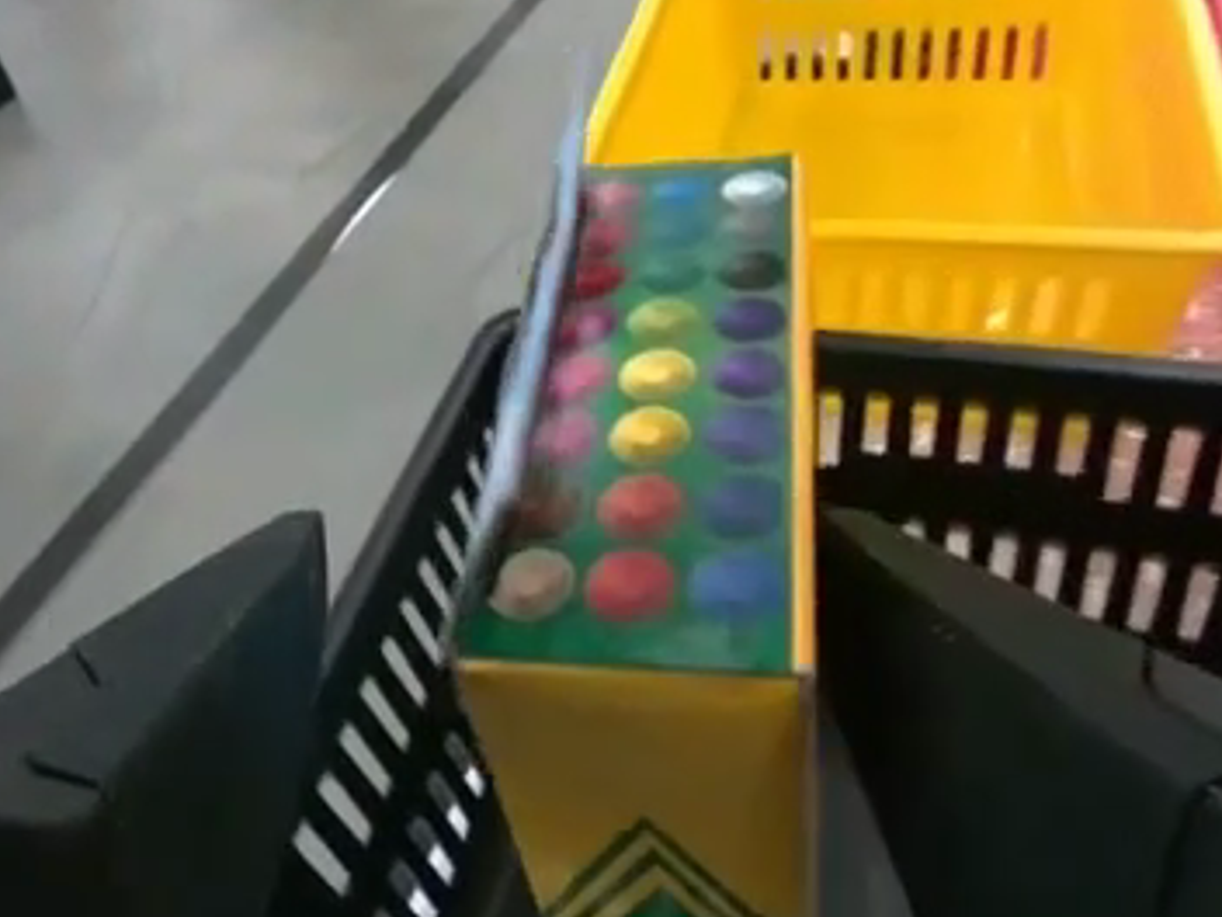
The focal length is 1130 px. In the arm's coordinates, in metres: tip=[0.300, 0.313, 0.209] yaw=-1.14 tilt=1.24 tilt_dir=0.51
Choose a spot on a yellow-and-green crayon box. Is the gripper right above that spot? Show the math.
Yellow-and-green crayon box: at (657, 415)
Going straight down, the gripper lands at: (579, 551)
Gap right in the image ≈ 0.009 m
Gap up in the image ≈ 0.010 m
Image right, in the arm's axes = (cos(yaw), sin(yaw)) = (cos(-1.14), sin(-1.14)) = (0.418, -0.909)
Image up, in the arm's axes = (-sin(yaw), cos(yaw)) = (0.909, 0.418)
Move = gap right × image right + gap up × image up = 0.009 × (0.418, -0.909) + 0.010 × (0.909, 0.418) = (0.013, -0.004) m
New position = tip + move = (0.300, 0.313) + (0.013, -0.004) = (0.313, 0.309) m
Length of the move = √(0.013² + (-0.004)²) = 0.014 m
Lined up (within 0.02 m)? 0.014 < 0.02, so yes
